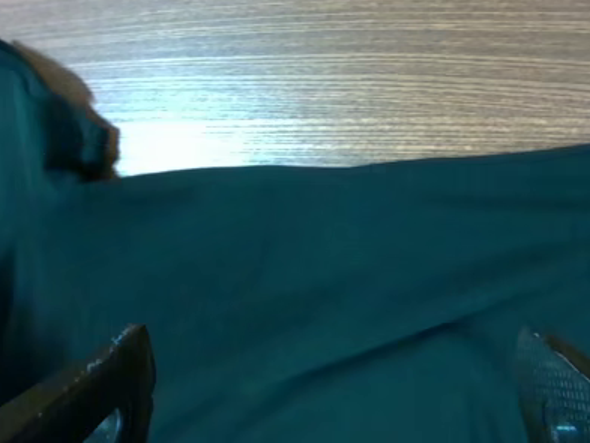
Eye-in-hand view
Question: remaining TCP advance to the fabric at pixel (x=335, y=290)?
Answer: 0.149 metres

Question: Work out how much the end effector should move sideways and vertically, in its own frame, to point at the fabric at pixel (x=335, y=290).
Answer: 0.006 metres left, 0.103 metres down

